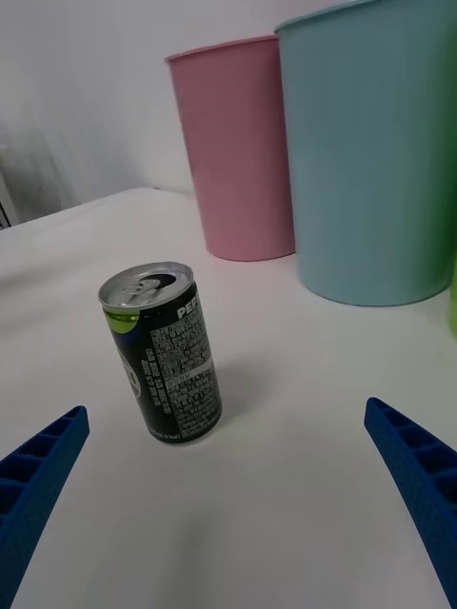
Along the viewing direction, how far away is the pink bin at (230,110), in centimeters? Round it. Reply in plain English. Measured from the camera, the pink bin at (230,110) is 36cm away.
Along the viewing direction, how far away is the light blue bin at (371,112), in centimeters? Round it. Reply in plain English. Measured from the camera, the light blue bin at (371,112) is 26cm away.
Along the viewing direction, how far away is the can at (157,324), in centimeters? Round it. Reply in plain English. Measured from the camera, the can at (157,324) is 19cm away.
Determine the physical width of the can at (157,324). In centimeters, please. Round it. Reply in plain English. For the can at (157,324), the width is 5cm.
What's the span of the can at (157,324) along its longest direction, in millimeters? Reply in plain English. The longest visible dimension of the can at (157,324) is 113mm.
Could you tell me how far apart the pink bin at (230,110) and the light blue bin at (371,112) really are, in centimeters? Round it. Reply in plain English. A straight line from the pink bin at (230,110) to the light blue bin at (371,112) would be 15cm long.
